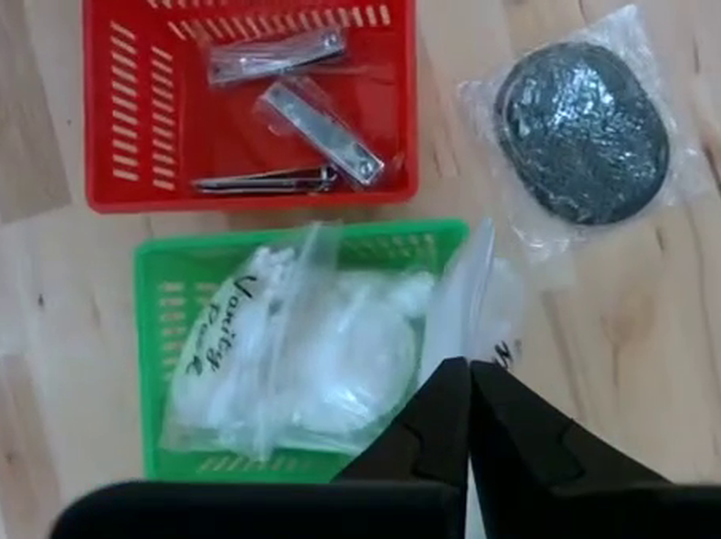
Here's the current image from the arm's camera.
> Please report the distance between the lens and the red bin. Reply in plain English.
28.4 cm or so.
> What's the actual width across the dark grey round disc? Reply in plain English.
I'd estimate 7.4 cm.
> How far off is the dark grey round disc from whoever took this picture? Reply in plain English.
Roughly 25.7 cm.
